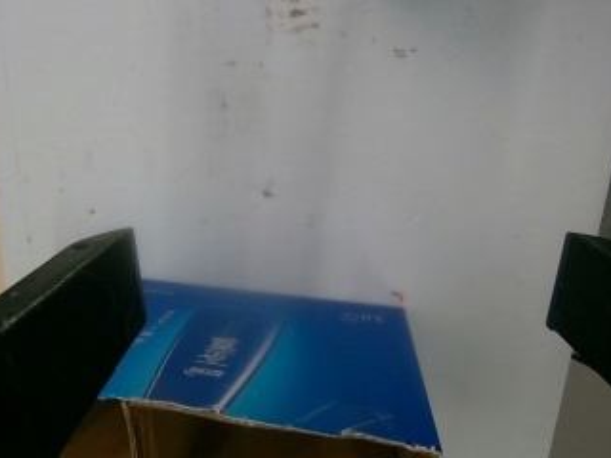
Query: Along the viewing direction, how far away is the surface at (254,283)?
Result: Close to 13.9 in.
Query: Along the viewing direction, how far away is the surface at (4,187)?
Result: Close to 14.1 in.
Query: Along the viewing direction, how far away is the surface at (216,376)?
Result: Close to 9.0 in.
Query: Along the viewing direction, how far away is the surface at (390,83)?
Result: Close to 12.0 in.
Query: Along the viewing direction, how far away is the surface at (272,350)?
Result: Close to 10.3 in.
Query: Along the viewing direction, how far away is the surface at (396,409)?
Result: Close to 8.3 in.
